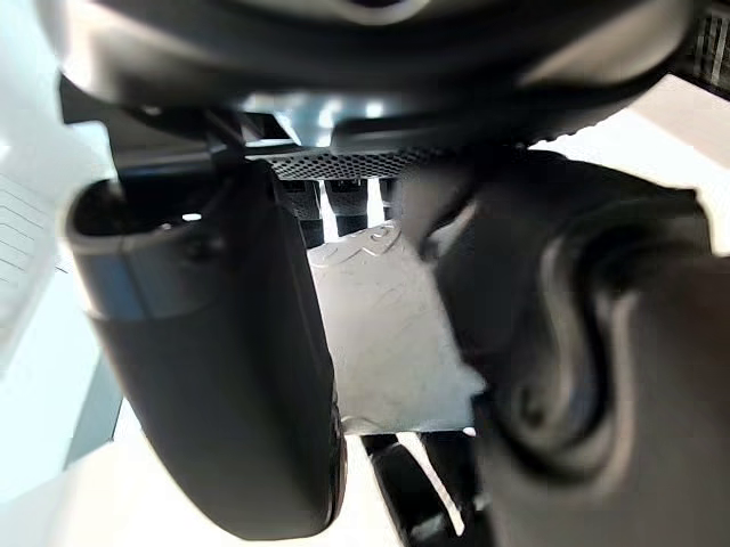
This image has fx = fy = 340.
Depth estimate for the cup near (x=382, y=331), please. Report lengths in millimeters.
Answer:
103 mm
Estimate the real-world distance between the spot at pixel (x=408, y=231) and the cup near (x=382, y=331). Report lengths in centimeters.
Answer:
3.7 cm
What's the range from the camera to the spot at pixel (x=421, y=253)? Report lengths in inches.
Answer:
2.8 in
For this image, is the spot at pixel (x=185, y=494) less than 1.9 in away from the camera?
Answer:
no
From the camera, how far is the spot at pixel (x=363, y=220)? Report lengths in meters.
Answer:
0.129 m
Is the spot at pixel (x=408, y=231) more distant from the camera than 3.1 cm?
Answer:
yes
